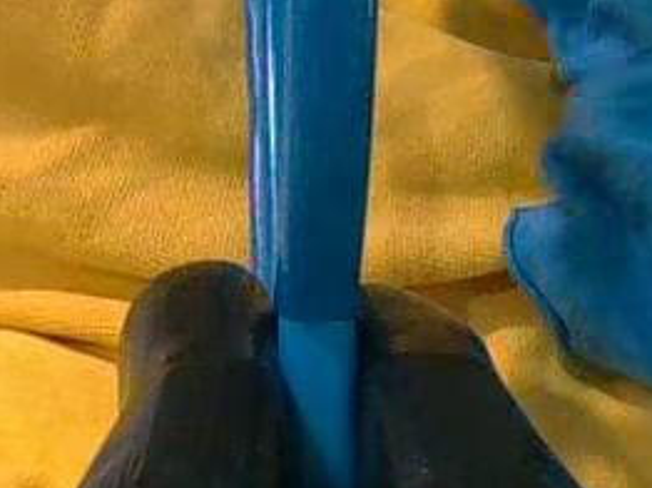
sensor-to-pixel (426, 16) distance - 225 mm.
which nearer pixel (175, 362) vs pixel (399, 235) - Pixel (175, 362).
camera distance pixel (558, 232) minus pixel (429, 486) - 105 mm.
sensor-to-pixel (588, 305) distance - 166 mm.
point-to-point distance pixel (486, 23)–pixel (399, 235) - 66 mm.
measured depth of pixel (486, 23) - 228 mm.
